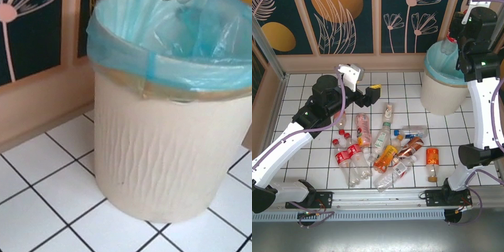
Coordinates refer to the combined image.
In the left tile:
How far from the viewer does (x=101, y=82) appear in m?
0.48

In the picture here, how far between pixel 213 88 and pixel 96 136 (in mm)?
227

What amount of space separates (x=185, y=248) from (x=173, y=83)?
0.28m

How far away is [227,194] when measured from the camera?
65.5 centimetres

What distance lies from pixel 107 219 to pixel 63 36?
34.5 cm

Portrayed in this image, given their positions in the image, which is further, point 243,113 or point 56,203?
point 56,203

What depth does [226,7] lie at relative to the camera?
0.56m

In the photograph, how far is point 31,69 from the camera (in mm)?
662

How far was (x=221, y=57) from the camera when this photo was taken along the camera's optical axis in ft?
1.84

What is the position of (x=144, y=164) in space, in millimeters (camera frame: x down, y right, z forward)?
(52, 25, 504)

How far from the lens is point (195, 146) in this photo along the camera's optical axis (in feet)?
1.54

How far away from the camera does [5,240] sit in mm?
528

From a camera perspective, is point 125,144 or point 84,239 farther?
point 84,239

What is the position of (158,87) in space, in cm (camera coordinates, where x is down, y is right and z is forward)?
(-4.4, 3.6, 40.8)

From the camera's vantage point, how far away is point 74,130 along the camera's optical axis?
28.99 inches

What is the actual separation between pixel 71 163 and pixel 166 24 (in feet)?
0.98

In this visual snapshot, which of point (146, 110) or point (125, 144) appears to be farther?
point (125, 144)
